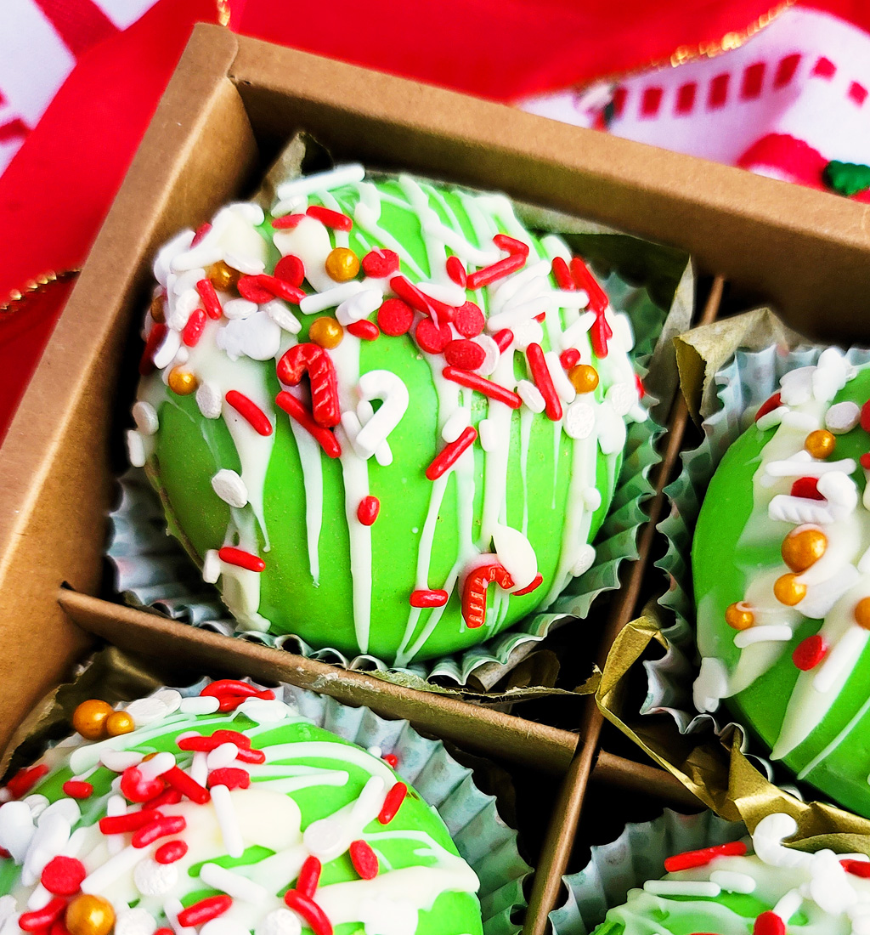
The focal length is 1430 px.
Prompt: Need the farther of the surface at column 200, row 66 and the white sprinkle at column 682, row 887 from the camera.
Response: the surface at column 200, row 66

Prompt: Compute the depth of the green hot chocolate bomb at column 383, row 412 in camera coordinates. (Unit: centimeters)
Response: roughly 16.9 cm

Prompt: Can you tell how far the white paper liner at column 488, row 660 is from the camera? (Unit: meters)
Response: roughly 0.190 m

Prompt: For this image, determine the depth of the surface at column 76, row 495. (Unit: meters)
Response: roughly 0.188 m

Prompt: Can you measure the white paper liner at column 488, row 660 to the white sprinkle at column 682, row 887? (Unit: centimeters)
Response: roughly 3.9 cm

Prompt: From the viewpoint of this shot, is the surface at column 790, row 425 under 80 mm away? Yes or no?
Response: no

